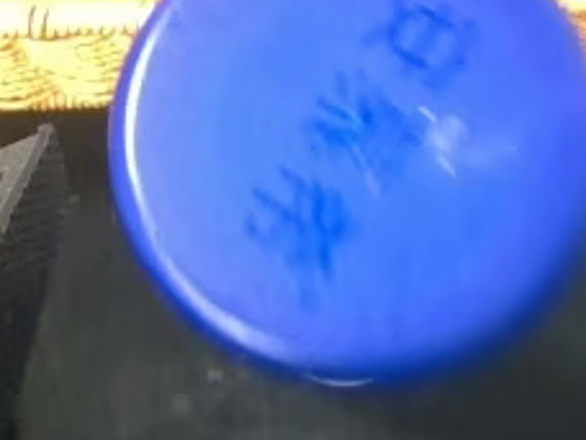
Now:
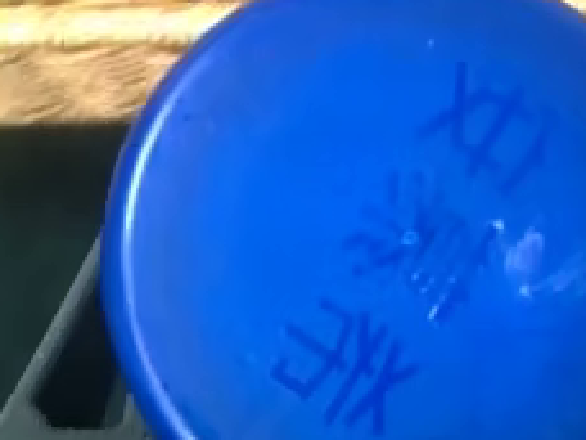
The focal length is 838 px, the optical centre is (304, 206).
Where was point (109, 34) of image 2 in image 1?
[91, 23]
